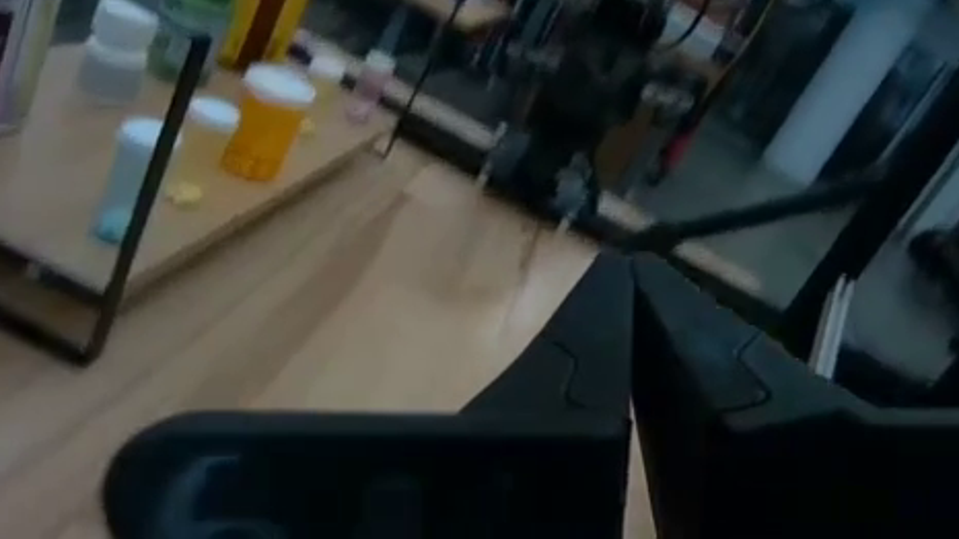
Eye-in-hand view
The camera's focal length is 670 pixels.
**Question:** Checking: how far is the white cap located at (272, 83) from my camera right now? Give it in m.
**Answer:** 0.438 m.

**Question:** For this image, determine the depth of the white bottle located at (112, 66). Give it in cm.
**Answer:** 42.4 cm.

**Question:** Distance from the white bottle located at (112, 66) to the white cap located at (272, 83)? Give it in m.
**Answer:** 0.100 m.

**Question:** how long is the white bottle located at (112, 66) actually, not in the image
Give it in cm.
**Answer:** 6.8 cm.

